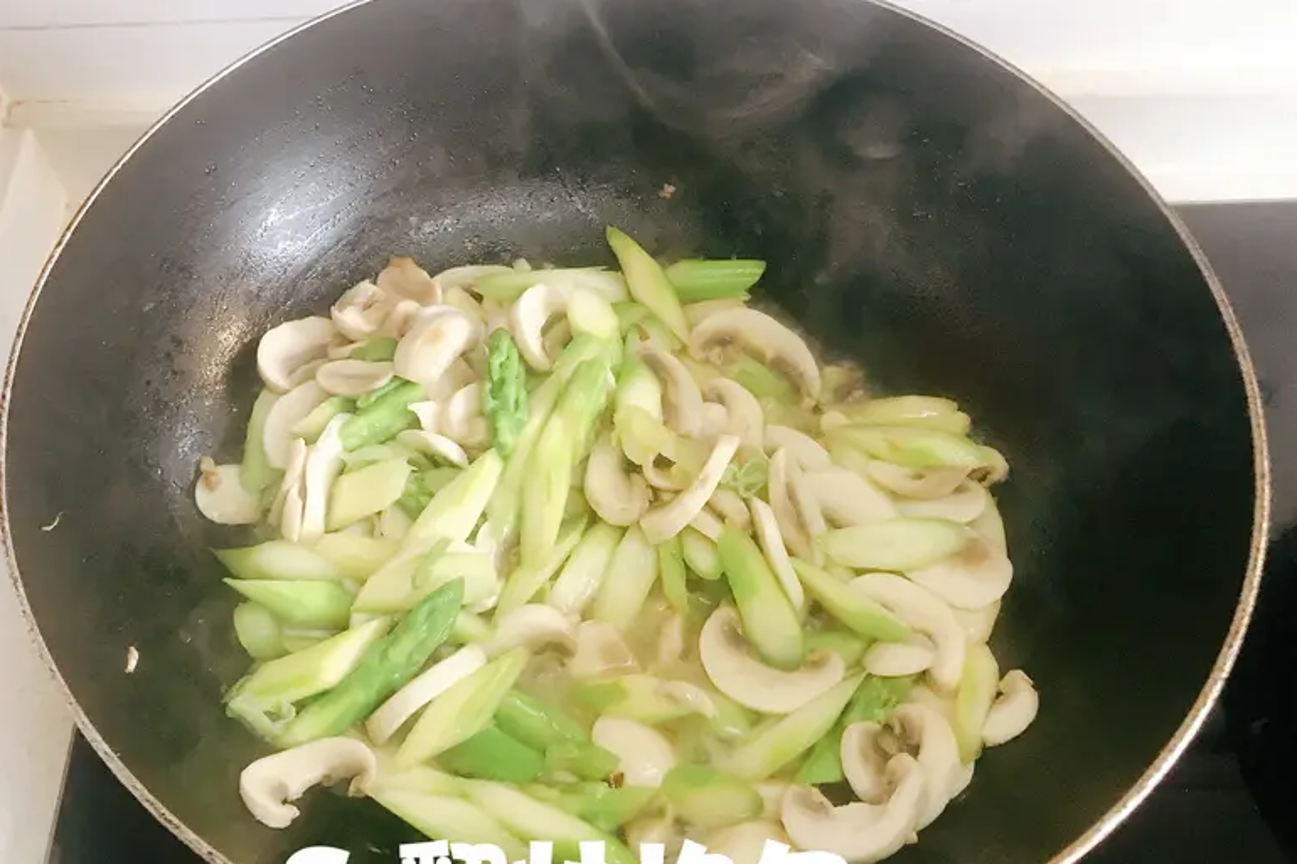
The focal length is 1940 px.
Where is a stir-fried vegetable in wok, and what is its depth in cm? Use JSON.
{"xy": [607, 566], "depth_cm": 51.0}
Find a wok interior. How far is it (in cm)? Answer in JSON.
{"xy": [755, 170], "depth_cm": 55.5}
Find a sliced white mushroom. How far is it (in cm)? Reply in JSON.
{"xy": [760, 674], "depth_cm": 48.6}
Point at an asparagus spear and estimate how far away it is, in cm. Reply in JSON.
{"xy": [381, 667], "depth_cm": 47.8}
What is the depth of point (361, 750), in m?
0.467
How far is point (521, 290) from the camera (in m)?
0.552
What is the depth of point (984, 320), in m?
0.535
